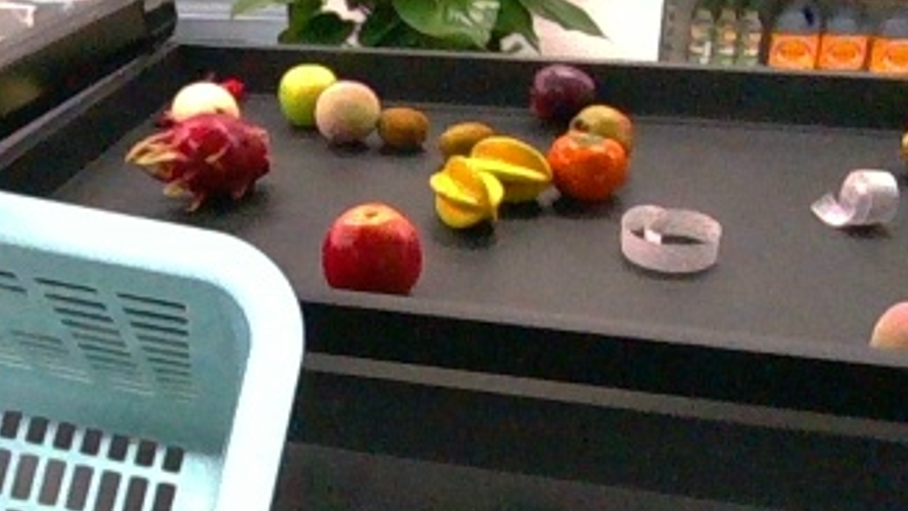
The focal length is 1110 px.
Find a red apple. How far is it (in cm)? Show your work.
Position in the image: (373, 248)
Edges: (323, 248), (423, 248)
Size in pixels = 423 − 323 = 100 px
True size ≈ 9.7 cm
Distance from the camera = focal length × true size / size in pixels = 1110 × 9.7 / 100 = 107.7 cm
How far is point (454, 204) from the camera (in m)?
1.208
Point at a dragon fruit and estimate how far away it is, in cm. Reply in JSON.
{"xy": [204, 162], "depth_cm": 125.0}
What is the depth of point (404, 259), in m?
1.068
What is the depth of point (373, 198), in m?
1.285
